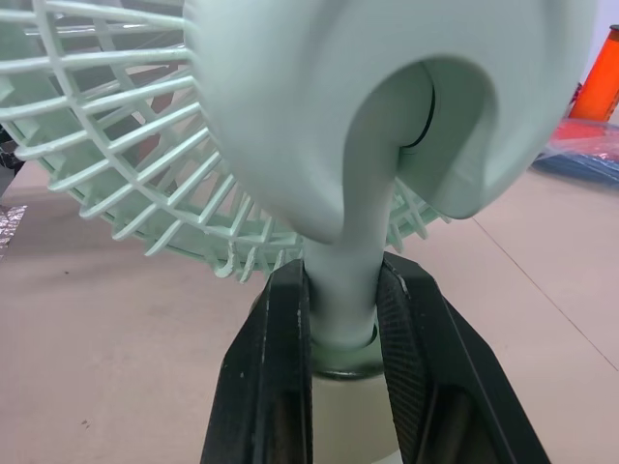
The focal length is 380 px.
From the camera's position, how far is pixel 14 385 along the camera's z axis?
0.606 feet

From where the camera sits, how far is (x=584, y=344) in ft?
0.722

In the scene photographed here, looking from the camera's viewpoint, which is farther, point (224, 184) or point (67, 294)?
point (67, 294)

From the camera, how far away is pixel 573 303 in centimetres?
24.7

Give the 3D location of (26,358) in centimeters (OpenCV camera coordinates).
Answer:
(-15.0, 6.6, 19.6)

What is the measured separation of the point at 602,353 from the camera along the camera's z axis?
21.6 cm

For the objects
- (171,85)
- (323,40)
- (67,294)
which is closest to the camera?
(323,40)

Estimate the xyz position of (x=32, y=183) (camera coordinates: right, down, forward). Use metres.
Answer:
(-0.246, -0.044, 0.329)

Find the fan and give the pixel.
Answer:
(290, 96)

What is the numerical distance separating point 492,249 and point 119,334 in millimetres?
260

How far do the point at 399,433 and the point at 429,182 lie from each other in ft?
0.154

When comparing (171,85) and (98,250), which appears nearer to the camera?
(171,85)

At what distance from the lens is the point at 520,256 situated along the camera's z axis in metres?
0.281

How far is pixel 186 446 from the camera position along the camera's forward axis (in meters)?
0.166

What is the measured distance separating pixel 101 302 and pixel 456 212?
229 millimetres

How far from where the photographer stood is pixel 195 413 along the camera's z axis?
0.178 meters

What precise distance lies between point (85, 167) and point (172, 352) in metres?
0.151

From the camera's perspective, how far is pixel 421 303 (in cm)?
6.8
